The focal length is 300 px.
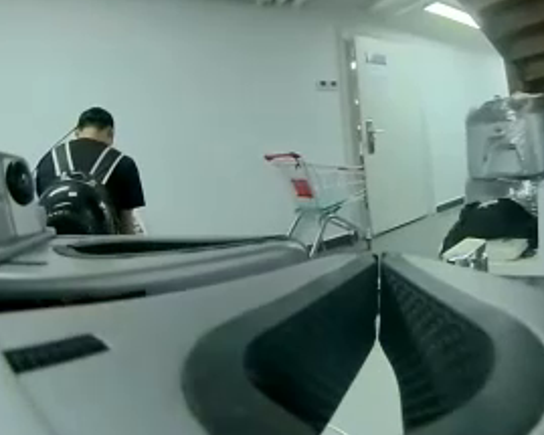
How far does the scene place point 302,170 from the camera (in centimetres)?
220.5

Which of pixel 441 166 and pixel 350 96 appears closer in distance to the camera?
pixel 350 96

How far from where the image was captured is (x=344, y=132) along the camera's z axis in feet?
8.882

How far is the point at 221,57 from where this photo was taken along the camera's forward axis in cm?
225.6

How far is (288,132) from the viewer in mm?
2533

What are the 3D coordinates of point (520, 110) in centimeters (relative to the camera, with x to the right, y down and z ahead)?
(116.7, -44.3, 107.1)

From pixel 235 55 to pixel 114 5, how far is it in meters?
1.005

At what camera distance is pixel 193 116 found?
2279mm

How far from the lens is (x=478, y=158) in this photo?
52.92 inches

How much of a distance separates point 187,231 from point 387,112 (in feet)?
6.900

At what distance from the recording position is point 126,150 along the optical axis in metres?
2.182

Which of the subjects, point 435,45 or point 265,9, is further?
point 435,45

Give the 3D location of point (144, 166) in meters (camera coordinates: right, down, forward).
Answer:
(-0.904, -0.311, 2.239)

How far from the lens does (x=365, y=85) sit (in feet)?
8.701

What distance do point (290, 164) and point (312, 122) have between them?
0.427 m

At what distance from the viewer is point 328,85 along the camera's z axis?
2579mm

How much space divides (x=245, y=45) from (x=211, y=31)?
298 millimetres

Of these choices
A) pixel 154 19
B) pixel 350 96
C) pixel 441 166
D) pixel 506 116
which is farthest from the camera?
pixel 441 166

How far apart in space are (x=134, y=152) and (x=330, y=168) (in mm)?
1544

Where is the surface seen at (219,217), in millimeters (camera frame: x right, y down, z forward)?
(-392, 6, 2463)

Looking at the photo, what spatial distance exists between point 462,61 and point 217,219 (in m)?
3.537

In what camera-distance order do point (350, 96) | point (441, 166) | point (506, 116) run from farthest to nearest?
point (441, 166) → point (350, 96) → point (506, 116)
